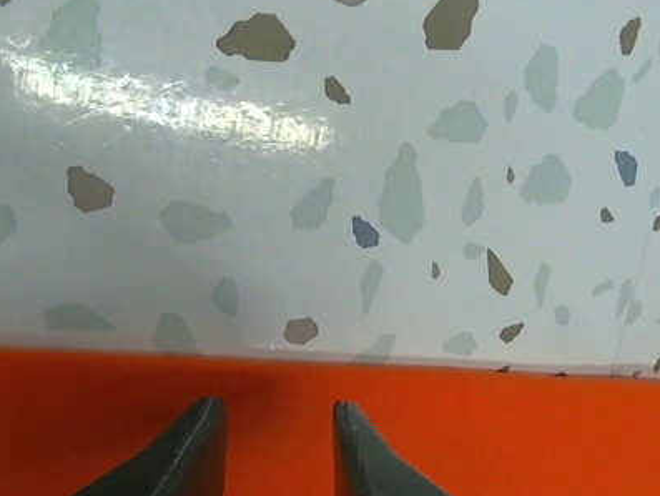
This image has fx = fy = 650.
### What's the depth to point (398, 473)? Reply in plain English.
That's 97 mm.

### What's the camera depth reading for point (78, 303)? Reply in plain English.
143 mm or so.

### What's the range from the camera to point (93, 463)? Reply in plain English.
147 mm or so.

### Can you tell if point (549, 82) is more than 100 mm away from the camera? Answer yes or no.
Yes

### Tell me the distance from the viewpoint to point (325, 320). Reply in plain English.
That's 177 mm.

